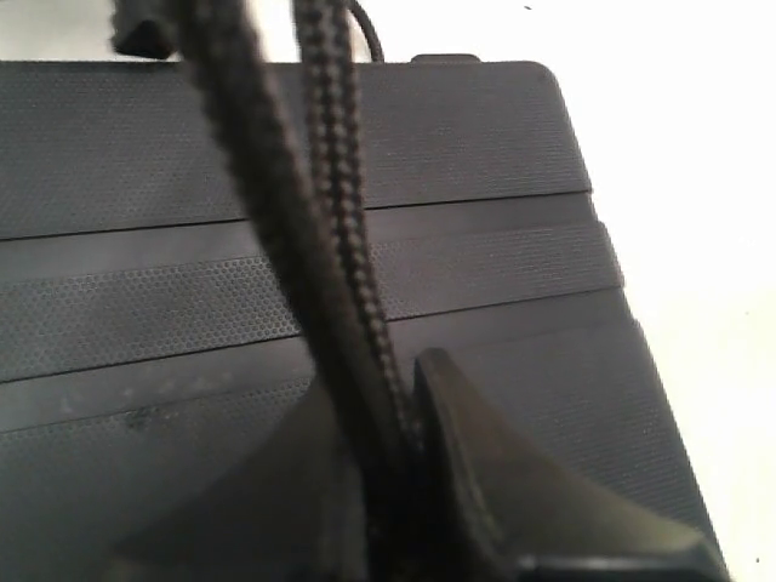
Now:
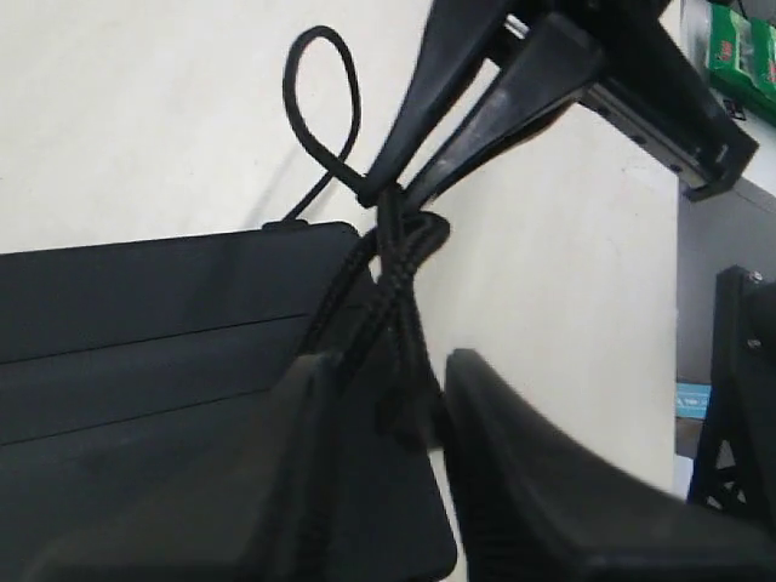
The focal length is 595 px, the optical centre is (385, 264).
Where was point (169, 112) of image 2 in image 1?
out of view
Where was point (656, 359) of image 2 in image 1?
out of view
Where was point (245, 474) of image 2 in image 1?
on the gripper
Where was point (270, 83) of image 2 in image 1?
out of view
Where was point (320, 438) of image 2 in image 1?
on the gripper
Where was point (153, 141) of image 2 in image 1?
out of view
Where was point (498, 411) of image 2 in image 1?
on the gripper
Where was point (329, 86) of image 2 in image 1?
out of view
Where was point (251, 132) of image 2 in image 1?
out of view
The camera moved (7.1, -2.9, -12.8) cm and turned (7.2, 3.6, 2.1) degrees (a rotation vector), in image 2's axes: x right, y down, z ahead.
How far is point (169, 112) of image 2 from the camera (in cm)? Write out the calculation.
In image 1: out of view, so can't triangulate
Depth ~ 45.6 cm
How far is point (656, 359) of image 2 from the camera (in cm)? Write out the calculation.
In image 1: out of view, so can't triangulate
Depth ~ 50.9 cm
